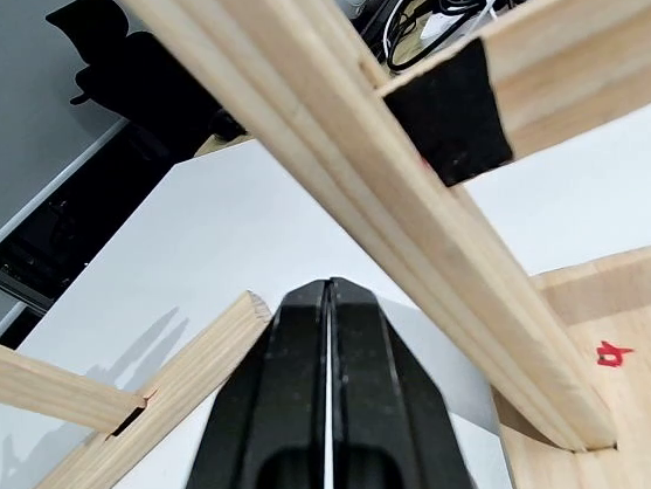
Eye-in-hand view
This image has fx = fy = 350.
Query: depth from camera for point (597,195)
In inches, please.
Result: 7.3
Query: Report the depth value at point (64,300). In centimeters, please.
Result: 51.1
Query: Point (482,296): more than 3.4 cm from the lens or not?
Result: yep
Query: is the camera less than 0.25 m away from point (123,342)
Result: nope
